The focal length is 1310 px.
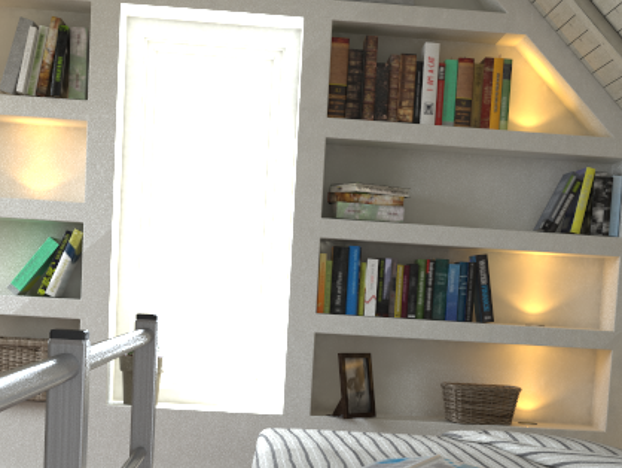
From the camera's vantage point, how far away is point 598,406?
4.62m

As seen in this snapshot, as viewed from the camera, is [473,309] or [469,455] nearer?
[469,455]

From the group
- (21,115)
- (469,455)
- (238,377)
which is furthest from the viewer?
(238,377)

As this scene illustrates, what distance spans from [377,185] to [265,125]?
21.2 inches

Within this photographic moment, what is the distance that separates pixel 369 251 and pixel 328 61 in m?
0.67

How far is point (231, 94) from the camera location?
4865mm

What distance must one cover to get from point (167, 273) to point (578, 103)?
5.16ft

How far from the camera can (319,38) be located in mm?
4521

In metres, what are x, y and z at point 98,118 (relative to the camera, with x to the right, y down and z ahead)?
(-0.70, -0.37, 4.49)

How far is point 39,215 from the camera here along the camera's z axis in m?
4.46

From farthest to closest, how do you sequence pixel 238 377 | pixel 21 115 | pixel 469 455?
1. pixel 238 377
2. pixel 21 115
3. pixel 469 455

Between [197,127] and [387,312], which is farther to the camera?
[197,127]

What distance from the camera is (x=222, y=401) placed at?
466cm

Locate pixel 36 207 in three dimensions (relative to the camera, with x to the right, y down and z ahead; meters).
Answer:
(-0.91, -0.08, 4.47)

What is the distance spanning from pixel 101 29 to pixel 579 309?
1909 millimetres

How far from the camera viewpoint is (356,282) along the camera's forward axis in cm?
453

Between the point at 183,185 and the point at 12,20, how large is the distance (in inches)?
31.3

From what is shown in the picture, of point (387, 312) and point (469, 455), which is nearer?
point (469, 455)

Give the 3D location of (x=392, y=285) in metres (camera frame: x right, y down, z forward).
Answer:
(0.28, 0.18, 4.54)

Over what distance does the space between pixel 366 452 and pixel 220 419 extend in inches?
45.6

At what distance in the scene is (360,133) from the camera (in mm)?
4512

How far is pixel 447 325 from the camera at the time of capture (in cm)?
450

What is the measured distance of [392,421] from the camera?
4.48 metres
